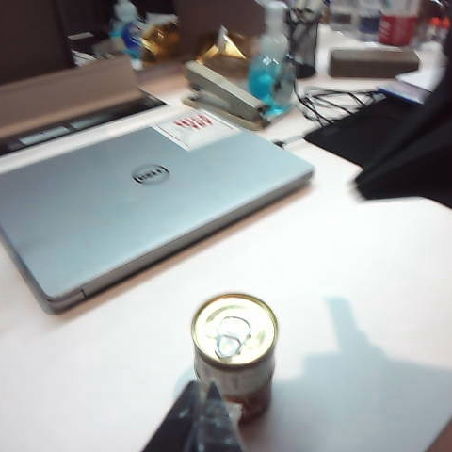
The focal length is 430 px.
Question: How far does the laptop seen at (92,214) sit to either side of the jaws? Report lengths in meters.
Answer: Left by 0.145 m

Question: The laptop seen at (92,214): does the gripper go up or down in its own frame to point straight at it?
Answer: Down

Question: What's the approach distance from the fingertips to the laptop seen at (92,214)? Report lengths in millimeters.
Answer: 313 mm

